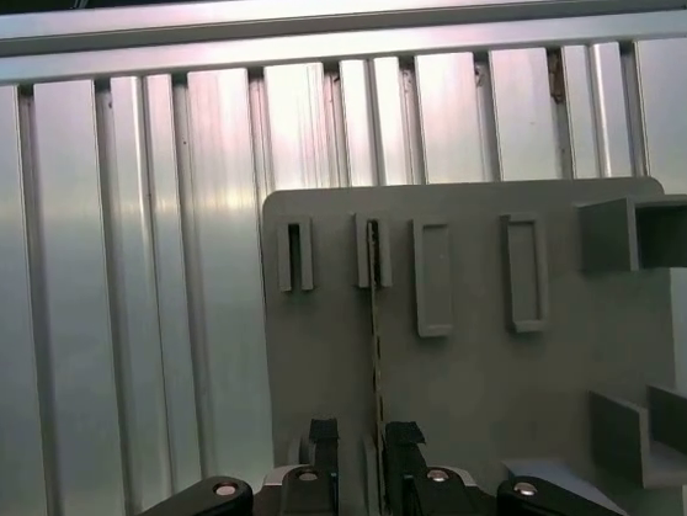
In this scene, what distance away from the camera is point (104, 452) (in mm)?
244

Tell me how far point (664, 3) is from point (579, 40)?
5.2 centimetres

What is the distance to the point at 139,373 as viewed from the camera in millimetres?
246

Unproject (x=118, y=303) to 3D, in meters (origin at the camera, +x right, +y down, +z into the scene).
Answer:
(-0.116, 0.023, 0.247)

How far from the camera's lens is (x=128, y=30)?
0.246 meters

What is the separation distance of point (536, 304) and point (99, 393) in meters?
0.223

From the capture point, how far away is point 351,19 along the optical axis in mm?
254

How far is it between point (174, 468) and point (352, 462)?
0.300 ft

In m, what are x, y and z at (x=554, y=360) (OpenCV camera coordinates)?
(0.106, 0.052, 0.249)

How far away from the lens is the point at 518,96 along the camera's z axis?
258mm

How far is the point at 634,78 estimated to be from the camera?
263 mm

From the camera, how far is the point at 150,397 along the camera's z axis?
0.807 ft

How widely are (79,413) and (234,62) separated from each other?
19.7 centimetres

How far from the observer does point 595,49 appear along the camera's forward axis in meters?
0.261

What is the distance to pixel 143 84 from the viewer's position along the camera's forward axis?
9.84 inches

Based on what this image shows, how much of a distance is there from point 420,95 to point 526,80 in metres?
0.057

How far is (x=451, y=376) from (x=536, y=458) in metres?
0.060

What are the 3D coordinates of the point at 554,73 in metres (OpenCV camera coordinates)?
(0.115, -0.100, 0.265)
